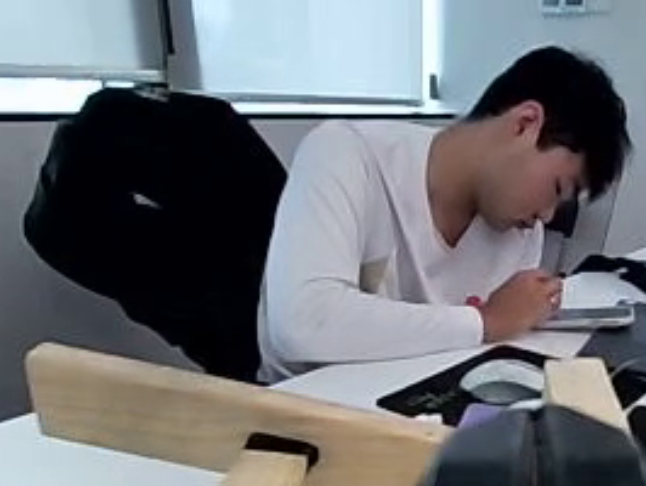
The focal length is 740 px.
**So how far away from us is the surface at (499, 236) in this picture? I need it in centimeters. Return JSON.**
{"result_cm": 122.6}

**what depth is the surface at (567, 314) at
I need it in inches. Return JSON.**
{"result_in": 43.8}

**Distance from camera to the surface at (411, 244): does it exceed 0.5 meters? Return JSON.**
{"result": true}

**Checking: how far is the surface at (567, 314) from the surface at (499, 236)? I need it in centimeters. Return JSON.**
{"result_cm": 18.5}

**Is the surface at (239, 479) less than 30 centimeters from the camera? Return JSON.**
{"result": true}

